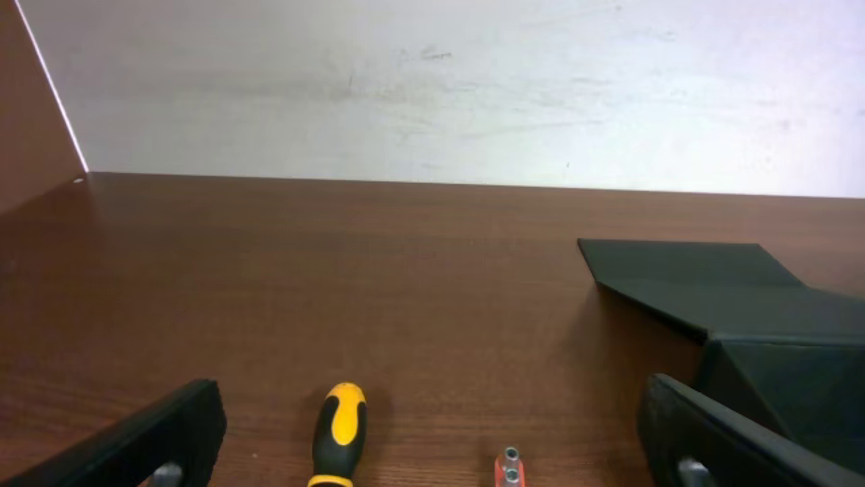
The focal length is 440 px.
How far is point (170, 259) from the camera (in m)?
0.450
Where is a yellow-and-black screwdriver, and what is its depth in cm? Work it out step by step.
Location: (341, 426)
Edges: (314, 432), (364, 439)
Size in pixels = sqrt((364 - 314)^2 + (439 - 432)^2) = 50 px
True size ≈ 2.8 cm
Depth = focal length * true size / size in pixels = 440 * 2.8 / 50 = 24.6 cm
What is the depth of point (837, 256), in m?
0.475
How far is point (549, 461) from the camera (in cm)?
26.5
